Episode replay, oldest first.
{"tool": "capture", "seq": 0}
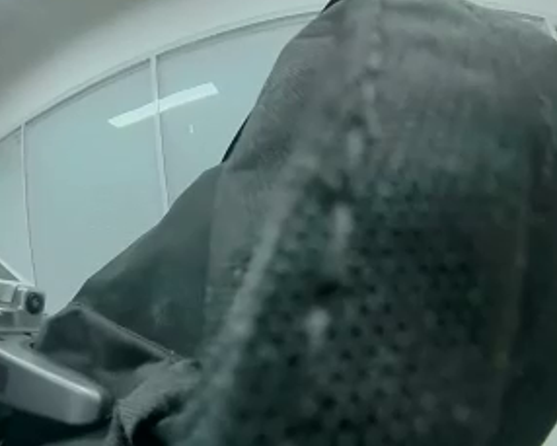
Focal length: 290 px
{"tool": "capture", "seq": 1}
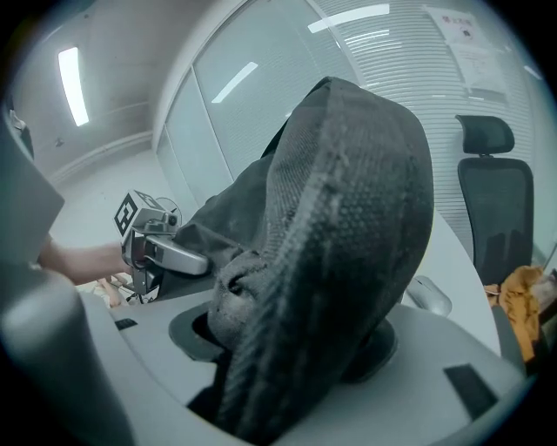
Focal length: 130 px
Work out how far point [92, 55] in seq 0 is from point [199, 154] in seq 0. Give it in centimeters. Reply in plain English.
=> The estimated distance from point [199, 154] in seq 0 to point [92, 55] in seq 0 is 104cm.
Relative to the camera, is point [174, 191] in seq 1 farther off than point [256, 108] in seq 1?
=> yes
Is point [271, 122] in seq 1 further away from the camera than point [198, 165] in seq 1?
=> no
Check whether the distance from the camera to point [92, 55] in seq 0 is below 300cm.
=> yes
